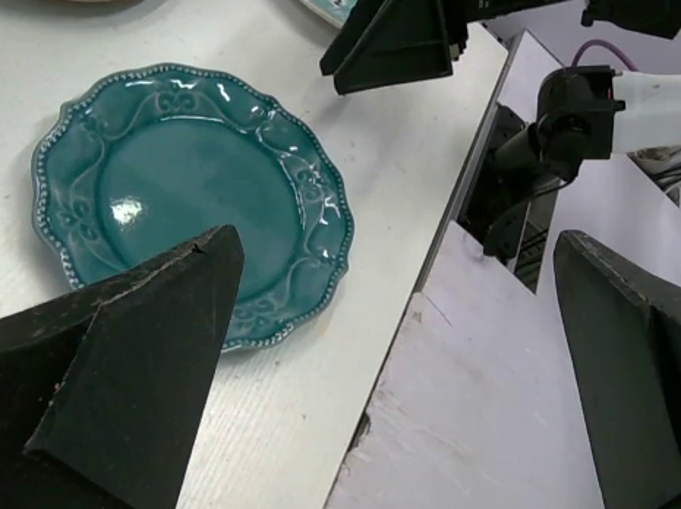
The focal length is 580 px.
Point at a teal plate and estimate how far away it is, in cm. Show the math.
Position in the image: (170, 152)
Edge pixels: (45, 137), (346, 261)
Span in pixels = sqrt((346 - 45)^2 + (261 - 137)^2) = 326 px
Actual span: about 20.1 cm
Distance from the camera = focal length * actual span / span in pixels = 580 * 20.1 / 326 = 35.8 cm
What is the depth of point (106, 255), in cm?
32.6
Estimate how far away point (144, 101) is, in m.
0.379
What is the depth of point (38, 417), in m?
0.073
